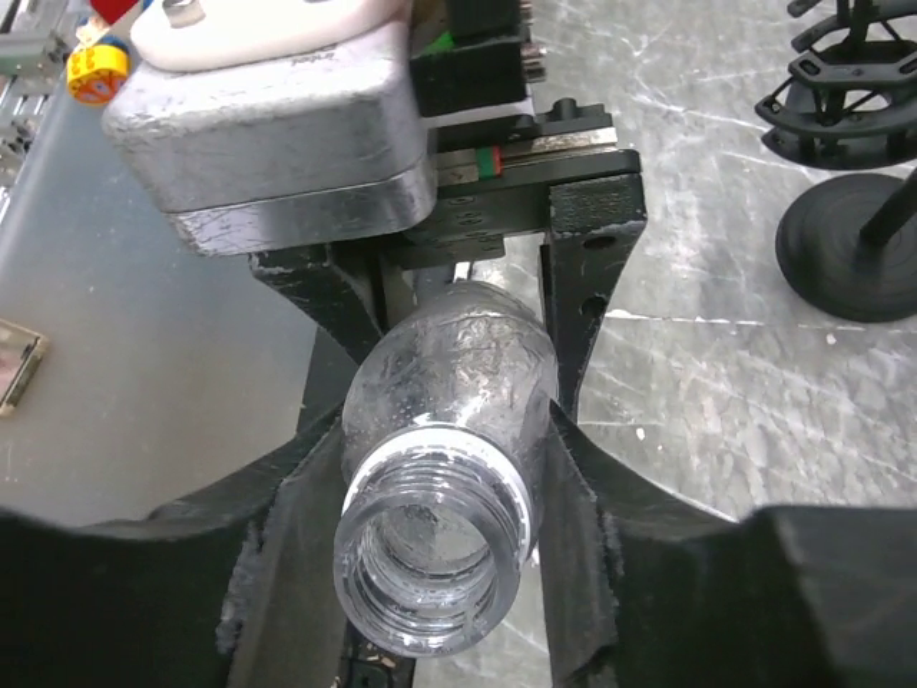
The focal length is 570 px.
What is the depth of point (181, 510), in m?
0.08
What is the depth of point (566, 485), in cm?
9.3
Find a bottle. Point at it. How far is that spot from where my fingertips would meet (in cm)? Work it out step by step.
Where the fingertips would meet: pixel (448, 411), depth: about 14.9 cm
Bottle: pixel (447, 407), depth: about 13.7 cm
Forward = object depth - fingertip depth = 13.7 - 14.9 = -1.2 cm
Right of the fingertips: about 0.0 cm
Down from the fingertips: about -0.2 cm
Total distance = sqrt(forward^2 + right^2 + down^2) = sqrt((-1.2)^2 + 0.0^2 + (-0.2)^2) = 1.2 cm
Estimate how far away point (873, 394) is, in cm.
36.1
